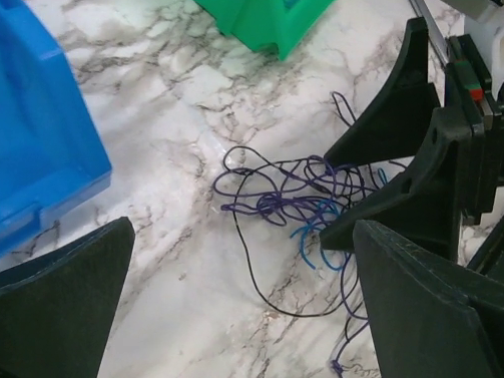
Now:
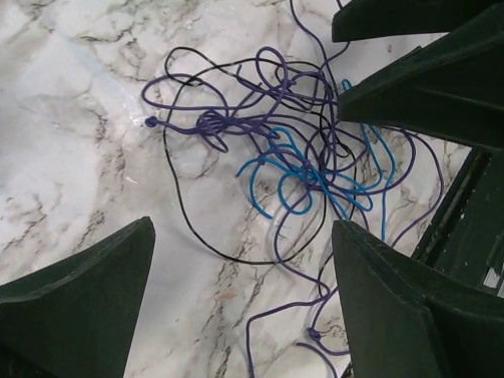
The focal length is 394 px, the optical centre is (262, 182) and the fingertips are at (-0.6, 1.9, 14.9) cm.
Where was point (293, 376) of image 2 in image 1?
out of view
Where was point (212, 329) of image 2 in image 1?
[257, 340]
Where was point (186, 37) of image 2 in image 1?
[268, 116]
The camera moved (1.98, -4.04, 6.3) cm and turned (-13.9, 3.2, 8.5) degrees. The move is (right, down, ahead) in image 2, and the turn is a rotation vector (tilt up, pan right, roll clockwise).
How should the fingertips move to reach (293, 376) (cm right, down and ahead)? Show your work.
In image 1: out of view, so can't triangulate
Estimated depth ≈ 22.9 cm
Right of the camera = (x - centre x) * depth / focal length = (293 - 262) * 22.9 / 394 = 1.8 cm
Down from the camera = (y - centre y) * depth / focal length = (376 - 182) * 22.9 / 394 = 11.3 cm
Offset = (right, down, depth) - fingertips = (1.8, 11.3, 22.9) - (-0.6, 1.9, 14.9) = (2.4, 9.4, 8.0) cm
Would closing now pinch that exact spot? no
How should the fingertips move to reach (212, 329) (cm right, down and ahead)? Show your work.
In image 1: (257, 340)
Lens distortion: small
Without the rotation = (257, 340) rotated by (13.9, -3.2, -8.5) degrees = (251, 238)
Disparity in y = 238 - 329 = -91 px
Pixels from centre = 238 - 182 = 56 px
Depth = (focal length * move down - pixels from centre * move ahead) / disparity = (394 * (-4.04) - 56 * 6.3) / (-91) = (-1591.76 - 352.8) / (-91) = -1944.56 / (-91) = 21.4 cm
Right of the camera = (x - centre x) * depth / focal length = (212 - 262) * 21.4 / 394 = -2.7 cm
Down from the camera = (y - centre y) * depth / focal length = (329 - 182) * 21.4 / 394 = 8.0 cm
Offset = (right, down, depth) - fingertips = (-2.7, 8.0, 21.4) - (-0.6, 1.9, 14.9) = (-2.1, 6.1, 6.5) cm
Would closing now pinch that exact spot? no
